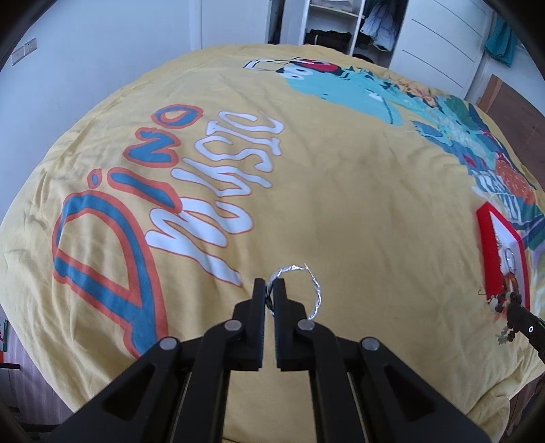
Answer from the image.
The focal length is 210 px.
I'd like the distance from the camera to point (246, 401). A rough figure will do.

5 inches

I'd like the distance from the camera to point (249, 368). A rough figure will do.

3 inches

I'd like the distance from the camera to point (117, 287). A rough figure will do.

6 inches

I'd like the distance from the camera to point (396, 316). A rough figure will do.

6 inches

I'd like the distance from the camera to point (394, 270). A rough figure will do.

8 inches

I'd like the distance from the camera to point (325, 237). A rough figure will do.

8 inches

